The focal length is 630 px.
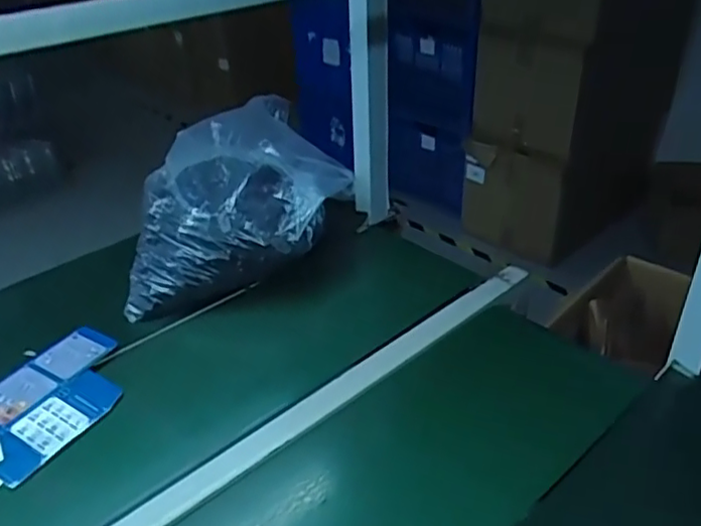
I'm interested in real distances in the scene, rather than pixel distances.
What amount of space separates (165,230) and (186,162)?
0.171m

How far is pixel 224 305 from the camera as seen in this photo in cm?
96.1

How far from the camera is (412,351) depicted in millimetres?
874

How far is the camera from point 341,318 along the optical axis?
3.515 feet

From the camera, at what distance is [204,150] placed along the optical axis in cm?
105.4

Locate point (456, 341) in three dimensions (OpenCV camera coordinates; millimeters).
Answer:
(151, 111, 902)

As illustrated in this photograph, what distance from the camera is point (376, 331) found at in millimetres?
1082

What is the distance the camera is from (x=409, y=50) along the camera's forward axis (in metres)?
2.186

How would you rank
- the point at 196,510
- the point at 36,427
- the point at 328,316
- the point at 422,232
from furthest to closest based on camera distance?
the point at 422,232, the point at 328,316, the point at 36,427, the point at 196,510

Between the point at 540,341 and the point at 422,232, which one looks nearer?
the point at 540,341

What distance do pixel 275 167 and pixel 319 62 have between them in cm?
163.5

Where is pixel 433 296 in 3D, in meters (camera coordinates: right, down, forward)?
(0.140, 0.057, 1.069)

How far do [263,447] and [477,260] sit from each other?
160.8 cm

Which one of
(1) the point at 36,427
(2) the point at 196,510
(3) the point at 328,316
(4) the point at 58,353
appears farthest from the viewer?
(3) the point at 328,316

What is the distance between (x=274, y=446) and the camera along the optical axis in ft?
2.469

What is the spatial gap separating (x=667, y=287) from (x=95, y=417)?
1140mm

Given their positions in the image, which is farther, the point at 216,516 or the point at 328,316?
the point at 328,316

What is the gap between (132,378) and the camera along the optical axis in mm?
836

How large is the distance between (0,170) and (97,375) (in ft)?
6.359

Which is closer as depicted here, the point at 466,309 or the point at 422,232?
the point at 466,309

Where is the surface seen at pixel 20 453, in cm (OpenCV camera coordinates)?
(-37.5, 21.7, 71.9)

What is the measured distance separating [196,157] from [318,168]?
20.6 centimetres

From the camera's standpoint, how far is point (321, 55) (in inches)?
96.55
